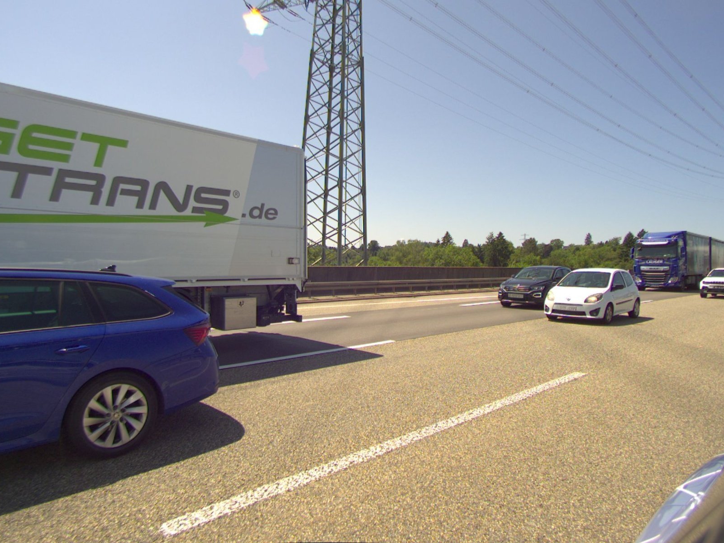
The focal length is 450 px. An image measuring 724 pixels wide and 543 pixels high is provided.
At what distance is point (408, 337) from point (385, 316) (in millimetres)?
3884

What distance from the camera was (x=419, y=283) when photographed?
928 inches

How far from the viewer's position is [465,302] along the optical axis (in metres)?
18.5

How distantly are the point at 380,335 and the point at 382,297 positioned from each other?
11.0m

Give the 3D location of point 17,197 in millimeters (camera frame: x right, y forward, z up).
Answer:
(-4315, 5326, 895)

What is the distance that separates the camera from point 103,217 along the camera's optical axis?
19.8 feet

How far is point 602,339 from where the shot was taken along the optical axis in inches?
385

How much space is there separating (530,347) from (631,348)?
1.84 m

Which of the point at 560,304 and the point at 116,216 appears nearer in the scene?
the point at 116,216

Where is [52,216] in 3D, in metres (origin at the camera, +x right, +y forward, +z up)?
(-4.05, 5.60, 0.68)

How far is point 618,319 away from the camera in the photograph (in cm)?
1322

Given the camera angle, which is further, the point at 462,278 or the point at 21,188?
the point at 462,278

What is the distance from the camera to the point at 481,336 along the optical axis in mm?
9863

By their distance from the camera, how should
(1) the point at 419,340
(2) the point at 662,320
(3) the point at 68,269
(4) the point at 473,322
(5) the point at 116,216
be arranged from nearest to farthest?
(3) the point at 68,269 → (5) the point at 116,216 → (1) the point at 419,340 → (4) the point at 473,322 → (2) the point at 662,320

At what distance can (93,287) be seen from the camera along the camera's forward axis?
3.39 metres

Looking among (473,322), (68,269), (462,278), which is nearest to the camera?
(68,269)

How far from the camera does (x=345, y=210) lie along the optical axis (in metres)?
55.7

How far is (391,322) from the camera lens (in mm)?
12002

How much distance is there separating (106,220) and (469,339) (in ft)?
23.1

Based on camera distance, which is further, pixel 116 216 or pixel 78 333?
pixel 116 216

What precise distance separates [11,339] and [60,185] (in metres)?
3.52

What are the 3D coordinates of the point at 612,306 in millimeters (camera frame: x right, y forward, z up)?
(6727, 12647, -893)

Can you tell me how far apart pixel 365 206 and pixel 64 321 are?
51.3 metres
